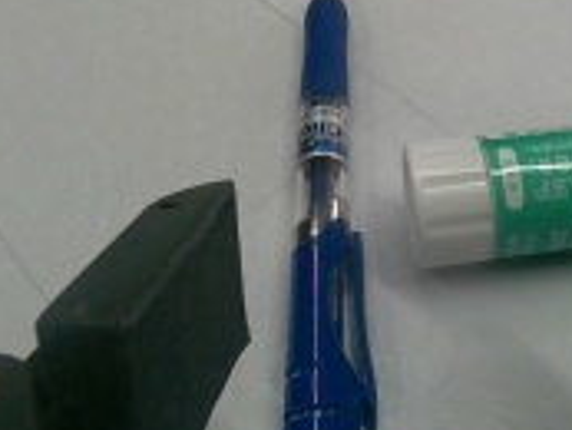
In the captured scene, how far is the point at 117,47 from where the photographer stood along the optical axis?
0.208 m

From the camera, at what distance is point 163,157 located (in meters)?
0.180

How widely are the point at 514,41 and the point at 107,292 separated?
0.490 feet

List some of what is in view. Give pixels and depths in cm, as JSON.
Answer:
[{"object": "blue pen", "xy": [322, 266], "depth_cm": 14.1}]

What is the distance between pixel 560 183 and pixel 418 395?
0.048 meters

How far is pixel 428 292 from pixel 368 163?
0.038 metres

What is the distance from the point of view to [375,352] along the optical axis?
0.458ft

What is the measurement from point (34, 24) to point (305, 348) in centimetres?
13.9

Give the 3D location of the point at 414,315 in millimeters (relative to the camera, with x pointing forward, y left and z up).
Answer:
(143, -26, -20)

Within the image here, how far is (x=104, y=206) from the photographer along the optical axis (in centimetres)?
17.3

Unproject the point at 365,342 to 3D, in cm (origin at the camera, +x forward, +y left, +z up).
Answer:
(13.5, -1.5, -2.4)

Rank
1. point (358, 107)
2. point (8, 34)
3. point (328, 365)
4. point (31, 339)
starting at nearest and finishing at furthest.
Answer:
point (328, 365) < point (31, 339) < point (358, 107) < point (8, 34)

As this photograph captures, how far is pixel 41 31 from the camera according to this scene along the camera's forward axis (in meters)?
0.217

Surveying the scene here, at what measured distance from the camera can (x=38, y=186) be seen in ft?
0.590

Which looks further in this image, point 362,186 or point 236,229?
point 362,186

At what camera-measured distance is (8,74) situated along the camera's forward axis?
20.7 cm

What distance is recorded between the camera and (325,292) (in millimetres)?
138

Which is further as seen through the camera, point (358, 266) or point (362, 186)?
point (362, 186)
